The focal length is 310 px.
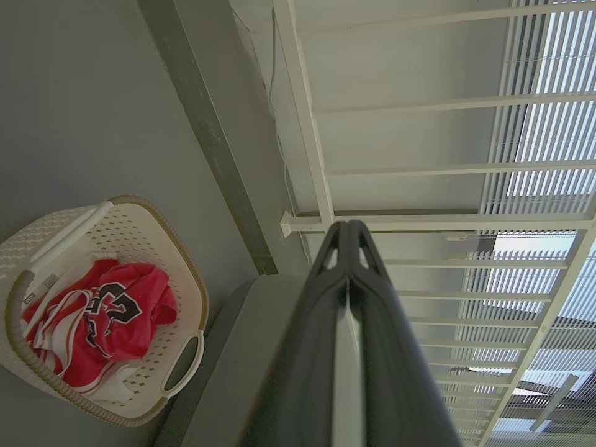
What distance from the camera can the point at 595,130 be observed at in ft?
2.28

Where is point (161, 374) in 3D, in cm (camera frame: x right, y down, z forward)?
(-21.0, 23.4, 50.2)

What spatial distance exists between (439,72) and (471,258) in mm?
696

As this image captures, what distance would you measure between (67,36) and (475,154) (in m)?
1.09

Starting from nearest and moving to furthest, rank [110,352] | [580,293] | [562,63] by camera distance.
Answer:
1. [110,352]
2. [562,63]
3. [580,293]

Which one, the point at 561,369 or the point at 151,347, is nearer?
the point at 151,347

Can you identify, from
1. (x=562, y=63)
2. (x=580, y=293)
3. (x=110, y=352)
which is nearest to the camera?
(x=110, y=352)

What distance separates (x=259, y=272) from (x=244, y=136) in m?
0.47

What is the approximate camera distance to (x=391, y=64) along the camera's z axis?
35.07 inches

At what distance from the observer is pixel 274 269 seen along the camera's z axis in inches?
41.67

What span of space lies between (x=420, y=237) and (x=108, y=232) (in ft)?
3.58

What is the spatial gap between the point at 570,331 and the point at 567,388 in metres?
0.53

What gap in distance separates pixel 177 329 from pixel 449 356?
133.4 centimetres

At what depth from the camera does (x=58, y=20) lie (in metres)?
0.46

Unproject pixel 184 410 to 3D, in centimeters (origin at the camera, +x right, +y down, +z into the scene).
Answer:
(-21.5, 35.8, 61.3)

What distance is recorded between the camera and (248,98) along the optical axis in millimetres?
874

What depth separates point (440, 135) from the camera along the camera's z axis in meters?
0.99

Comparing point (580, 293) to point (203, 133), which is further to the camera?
point (580, 293)

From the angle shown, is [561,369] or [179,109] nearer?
[179,109]

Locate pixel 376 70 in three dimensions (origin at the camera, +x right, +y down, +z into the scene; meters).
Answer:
(0.246, -0.483, 0.915)

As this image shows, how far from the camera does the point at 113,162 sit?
1.843 feet

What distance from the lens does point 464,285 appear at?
1.16 meters

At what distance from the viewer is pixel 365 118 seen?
1027 mm
